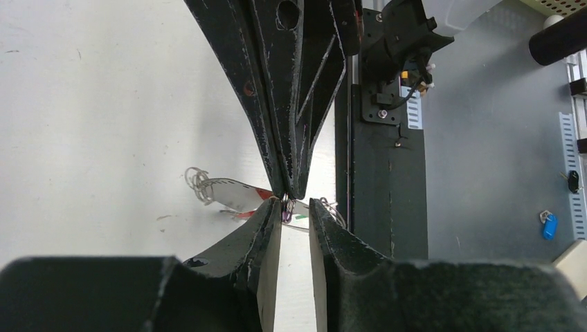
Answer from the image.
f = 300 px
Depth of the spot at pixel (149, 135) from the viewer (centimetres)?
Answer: 38.4
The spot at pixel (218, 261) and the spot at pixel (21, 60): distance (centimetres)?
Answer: 44.8
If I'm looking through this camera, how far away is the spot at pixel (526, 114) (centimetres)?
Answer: 58.5
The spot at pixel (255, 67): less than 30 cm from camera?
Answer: Yep
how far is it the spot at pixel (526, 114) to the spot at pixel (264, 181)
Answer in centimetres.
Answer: 53.8
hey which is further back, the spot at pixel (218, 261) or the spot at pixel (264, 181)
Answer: spot at pixel (264, 181)
